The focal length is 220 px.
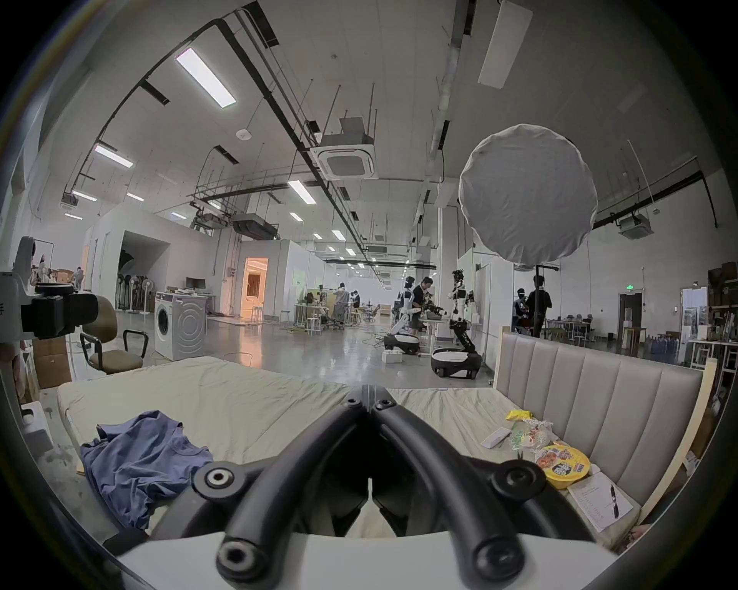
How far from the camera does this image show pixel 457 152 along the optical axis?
4619mm

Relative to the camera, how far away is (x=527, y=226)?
3.236 ft

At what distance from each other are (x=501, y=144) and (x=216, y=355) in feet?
12.83

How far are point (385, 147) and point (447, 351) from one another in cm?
524.1

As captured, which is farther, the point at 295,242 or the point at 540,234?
the point at 295,242

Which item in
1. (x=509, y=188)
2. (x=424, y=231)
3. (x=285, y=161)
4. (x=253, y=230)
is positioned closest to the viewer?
(x=509, y=188)

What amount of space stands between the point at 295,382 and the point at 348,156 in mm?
3345

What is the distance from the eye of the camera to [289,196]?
23.102 feet

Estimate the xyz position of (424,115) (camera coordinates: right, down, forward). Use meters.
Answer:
(1.222, -4.013, 3.670)

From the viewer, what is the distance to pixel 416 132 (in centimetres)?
428.0

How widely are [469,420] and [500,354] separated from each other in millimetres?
501

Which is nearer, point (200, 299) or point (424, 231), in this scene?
point (200, 299)

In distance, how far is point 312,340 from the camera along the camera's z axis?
192.82 inches

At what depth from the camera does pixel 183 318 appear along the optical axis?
2.03m

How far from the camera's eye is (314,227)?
7.72 metres

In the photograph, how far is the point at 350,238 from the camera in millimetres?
7893

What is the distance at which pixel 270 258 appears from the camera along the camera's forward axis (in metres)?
7.12

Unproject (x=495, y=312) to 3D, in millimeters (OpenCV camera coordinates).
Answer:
(1943, 261, 2992)

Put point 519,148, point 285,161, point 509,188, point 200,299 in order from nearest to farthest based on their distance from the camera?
point 519,148 < point 509,188 < point 200,299 < point 285,161

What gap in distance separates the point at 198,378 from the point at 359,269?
6.90 metres

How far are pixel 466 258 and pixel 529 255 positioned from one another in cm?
326.6

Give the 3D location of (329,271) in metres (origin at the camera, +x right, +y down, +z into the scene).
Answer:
(-1.406, -0.835, 7.536)

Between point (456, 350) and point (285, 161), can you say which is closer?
point (456, 350)
